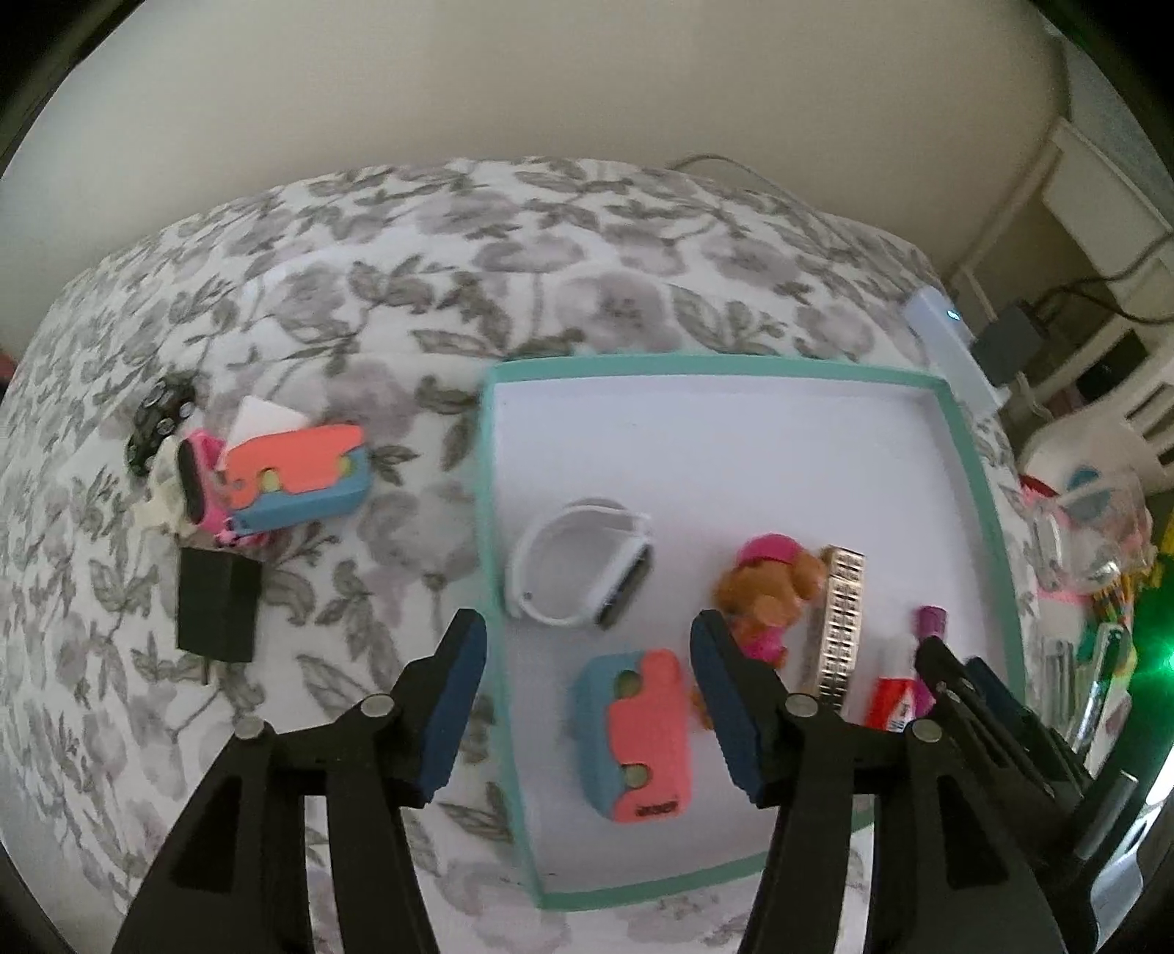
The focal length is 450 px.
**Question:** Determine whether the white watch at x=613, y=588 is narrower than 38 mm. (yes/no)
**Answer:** no

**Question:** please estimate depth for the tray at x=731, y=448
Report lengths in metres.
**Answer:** 0.218 m.

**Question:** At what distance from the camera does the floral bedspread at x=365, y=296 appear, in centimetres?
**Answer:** That's 24.2 cm.

